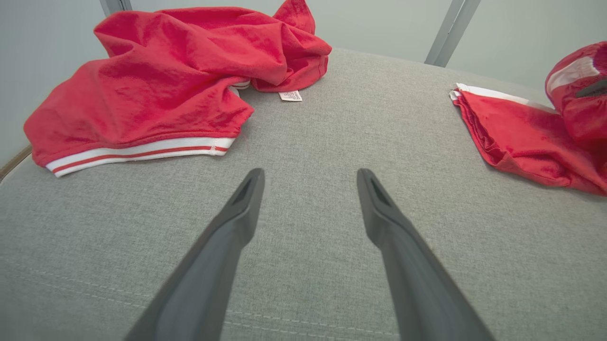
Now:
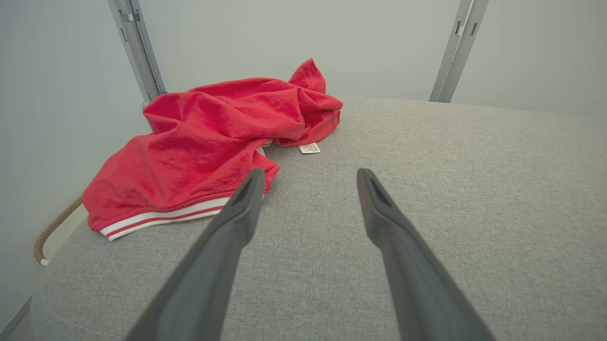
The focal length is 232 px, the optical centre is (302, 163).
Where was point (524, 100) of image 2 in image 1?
[516, 76]
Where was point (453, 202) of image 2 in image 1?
[434, 163]
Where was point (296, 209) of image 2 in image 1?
[269, 157]
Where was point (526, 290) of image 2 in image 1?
[494, 252]
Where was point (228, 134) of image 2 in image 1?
[195, 66]
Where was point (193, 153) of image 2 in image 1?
[153, 84]
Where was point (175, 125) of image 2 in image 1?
[131, 47]
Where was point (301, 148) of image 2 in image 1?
[282, 94]
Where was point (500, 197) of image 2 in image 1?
[481, 162]
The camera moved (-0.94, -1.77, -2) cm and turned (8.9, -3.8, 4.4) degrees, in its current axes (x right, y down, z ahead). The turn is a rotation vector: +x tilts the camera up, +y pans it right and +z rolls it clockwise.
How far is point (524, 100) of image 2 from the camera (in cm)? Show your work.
Same point in image 1: (516, 76)
Lens distortion: too large to triangulate
Depth ≈ 75.0 cm
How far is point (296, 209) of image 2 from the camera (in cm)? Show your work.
Same point in image 1: (269, 157)
Lens distortion: small
With the camera's turn undone = (269, 157) rotated by (-8.9, 3.8, -4.4) degrees = (285, 195)
Disparity in y = 195 − 209 = -14 px
Pixels from centre = 195 − 163 = 32 px
Depth = (focal length × move down − pixels from centre × move ahead) / disparity = (232 × (-1.77) − 32 × (-2)) / (-14) = (-410.64 − (-64)) / (-14) = -346.64 / (-14) = 24.8 cm
